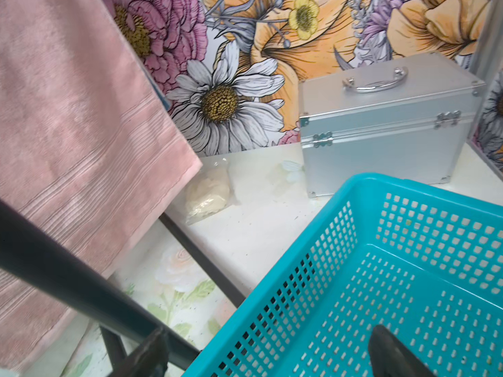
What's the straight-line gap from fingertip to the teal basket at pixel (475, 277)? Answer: 31.6 cm.
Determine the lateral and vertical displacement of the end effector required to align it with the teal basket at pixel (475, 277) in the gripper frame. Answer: Right by 25.3 cm, down by 11.2 cm.
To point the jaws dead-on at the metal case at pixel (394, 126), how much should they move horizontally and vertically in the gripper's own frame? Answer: Right by 19.5 cm, up by 2.9 cm.
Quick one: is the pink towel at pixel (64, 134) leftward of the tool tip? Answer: Yes.
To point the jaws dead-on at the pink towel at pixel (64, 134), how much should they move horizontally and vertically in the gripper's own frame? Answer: Left by 23.5 cm, up by 3.9 cm.
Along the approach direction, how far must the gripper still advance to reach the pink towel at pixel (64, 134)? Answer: 20.2 cm.
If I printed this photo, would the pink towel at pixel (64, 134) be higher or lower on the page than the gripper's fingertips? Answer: Higher.
